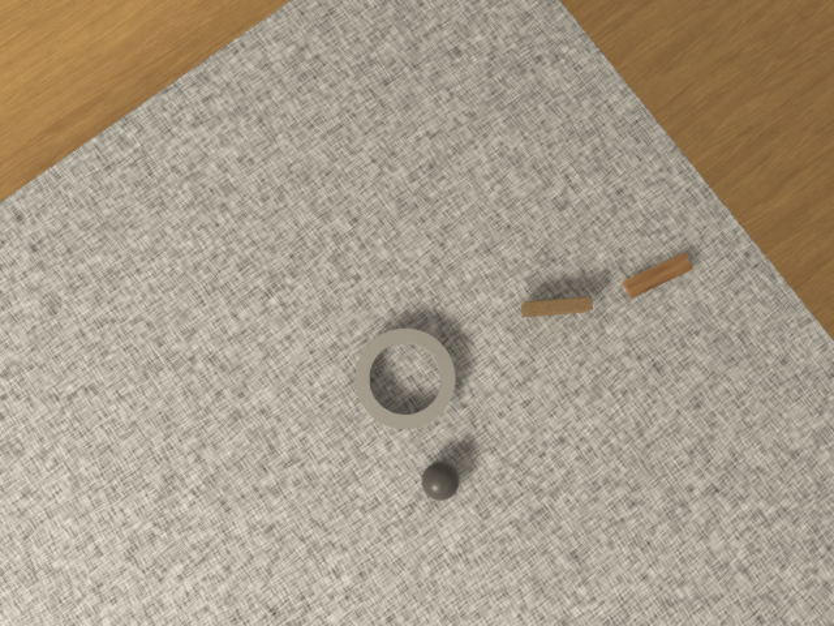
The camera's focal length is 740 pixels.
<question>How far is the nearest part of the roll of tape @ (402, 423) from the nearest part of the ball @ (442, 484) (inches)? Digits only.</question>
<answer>1.6</answer>
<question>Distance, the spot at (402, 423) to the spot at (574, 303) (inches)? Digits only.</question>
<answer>8.7</answer>
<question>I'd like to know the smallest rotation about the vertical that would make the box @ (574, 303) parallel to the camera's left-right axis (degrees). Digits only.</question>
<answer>5</answer>
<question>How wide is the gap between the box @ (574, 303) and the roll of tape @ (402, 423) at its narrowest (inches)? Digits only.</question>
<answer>3.6</answer>
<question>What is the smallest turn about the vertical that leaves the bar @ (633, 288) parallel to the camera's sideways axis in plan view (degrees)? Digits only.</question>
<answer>25</answer>
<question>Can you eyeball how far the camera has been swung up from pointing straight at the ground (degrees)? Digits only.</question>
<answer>6</answer>
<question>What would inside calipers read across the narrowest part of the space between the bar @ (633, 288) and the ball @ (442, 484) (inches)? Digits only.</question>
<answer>10.6</answer>
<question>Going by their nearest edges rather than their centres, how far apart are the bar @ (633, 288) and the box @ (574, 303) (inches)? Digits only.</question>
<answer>1.9</answer>
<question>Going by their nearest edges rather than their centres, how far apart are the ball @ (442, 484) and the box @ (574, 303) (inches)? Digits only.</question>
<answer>6.9</answer>
